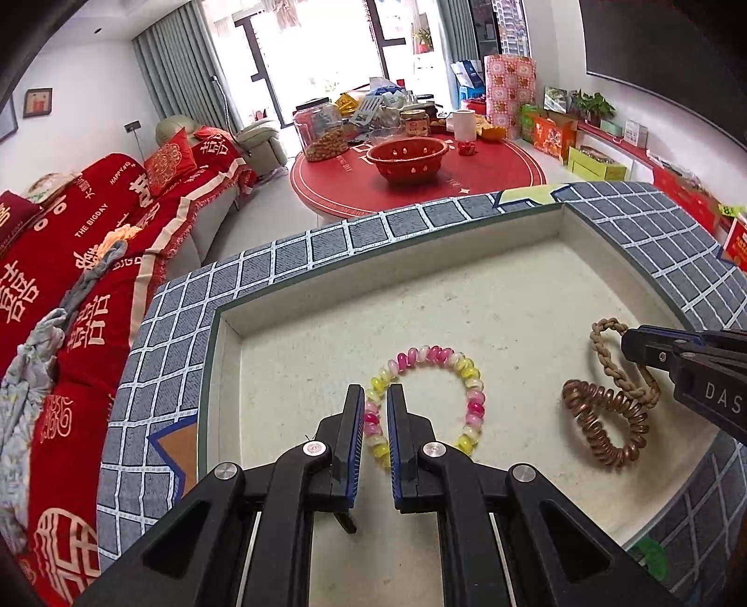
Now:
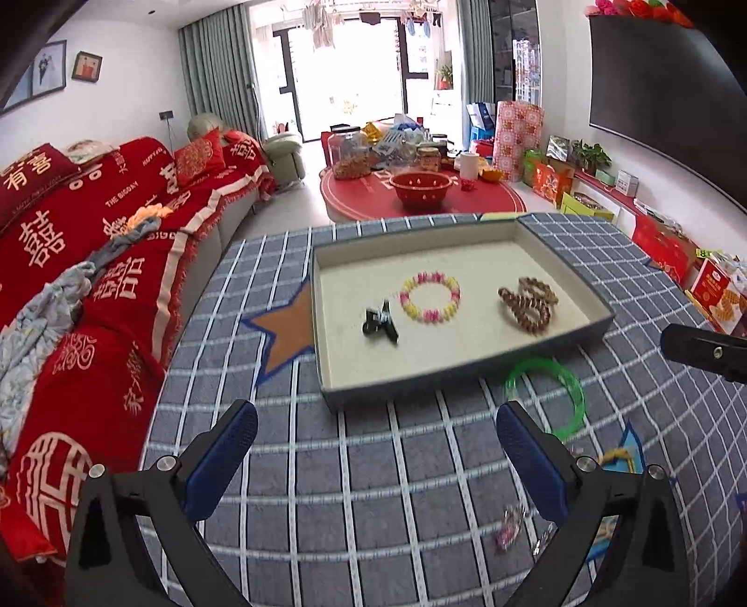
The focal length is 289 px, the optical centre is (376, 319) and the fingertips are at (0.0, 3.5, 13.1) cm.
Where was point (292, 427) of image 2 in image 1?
out of view
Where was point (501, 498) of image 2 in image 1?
out of view
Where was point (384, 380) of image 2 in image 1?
out of view
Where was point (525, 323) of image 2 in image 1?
[605, 453]
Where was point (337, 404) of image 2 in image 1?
out of view
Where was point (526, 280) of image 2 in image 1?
[601, 328]
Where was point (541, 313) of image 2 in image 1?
[632, 418]
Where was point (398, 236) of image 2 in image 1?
[369, 261]
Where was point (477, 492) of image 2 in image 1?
out of view
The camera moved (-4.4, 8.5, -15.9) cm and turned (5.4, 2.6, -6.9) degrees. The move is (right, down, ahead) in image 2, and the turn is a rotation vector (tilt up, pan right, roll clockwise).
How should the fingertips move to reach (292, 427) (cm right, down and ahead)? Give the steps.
Match in image 1: out of view, so can't triangulate
Depth by eye ≈ 21.0 cm
Right of the camera ≈ -6.7 cm
Down from the camera ≈ 8.6 cm
Offset = (right, down, depth) - fingertips = (-6.7, 8.6, 21.0) - (0.0, 3.5, 13.1) = (-6.7, 5.1, 7.9) cm
Would closing now pinch that exact spot? no
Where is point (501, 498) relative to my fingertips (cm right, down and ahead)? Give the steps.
Match in image 1: out of view, so can't triangulate
Depth by eye ≈ 15.5 cm
Right of the camera ≈ 8.4 cm
Down from the camera ≈ 12.2 cm
Offset = (right, down, depth) - fingertips = (8.4, 12.2, 15.5) - (0.0, 3.5, 13.1) = (8.4, 8.7, 2.4) cm
Would closing now pinch that exact spot? no
